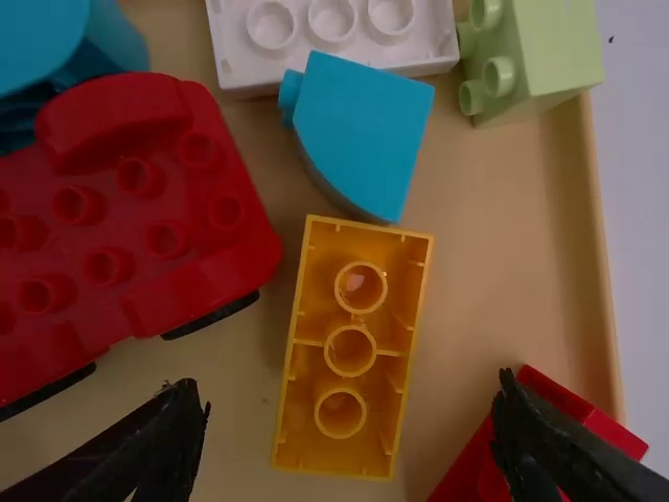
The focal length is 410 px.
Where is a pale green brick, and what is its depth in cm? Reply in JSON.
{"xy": [544, 53], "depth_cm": 9.7}
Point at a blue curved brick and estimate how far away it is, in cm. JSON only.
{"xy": [366, 130], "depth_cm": 9.5}
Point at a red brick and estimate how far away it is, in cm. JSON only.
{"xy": [470, 460], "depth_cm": 12.7}
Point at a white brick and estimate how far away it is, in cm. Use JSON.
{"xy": [335, 31], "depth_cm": 11.2}
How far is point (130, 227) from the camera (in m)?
0.098
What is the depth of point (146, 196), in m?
0.096
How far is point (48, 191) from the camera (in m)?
0.097
